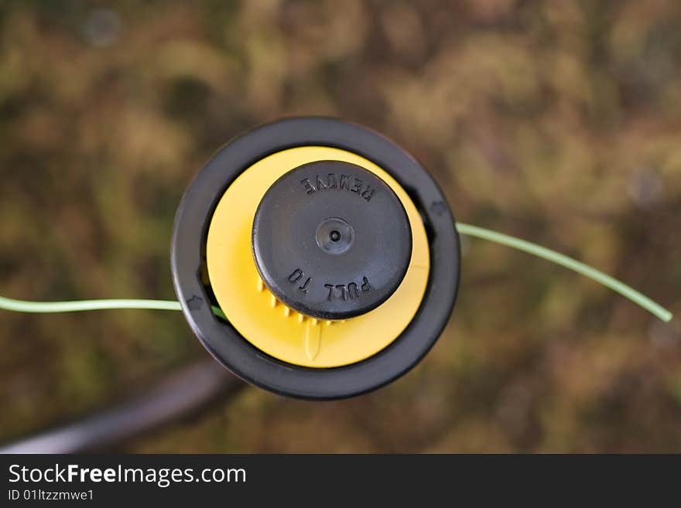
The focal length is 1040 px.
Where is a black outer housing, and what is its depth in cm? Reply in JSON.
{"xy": [238, 345], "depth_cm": 38.0}
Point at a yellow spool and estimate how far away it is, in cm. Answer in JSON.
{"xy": [280, 318], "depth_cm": 38.7}
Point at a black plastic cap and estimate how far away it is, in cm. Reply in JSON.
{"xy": [332, 240], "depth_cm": 36.4}
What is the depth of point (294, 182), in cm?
36.9
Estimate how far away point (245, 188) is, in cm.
39.5
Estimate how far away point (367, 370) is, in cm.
38.6
